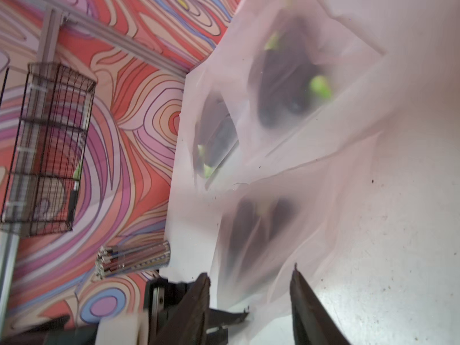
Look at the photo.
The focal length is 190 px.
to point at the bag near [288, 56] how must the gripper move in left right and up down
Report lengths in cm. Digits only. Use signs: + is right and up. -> [+5.6, +10.4]
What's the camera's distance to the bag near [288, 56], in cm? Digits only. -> 30.7
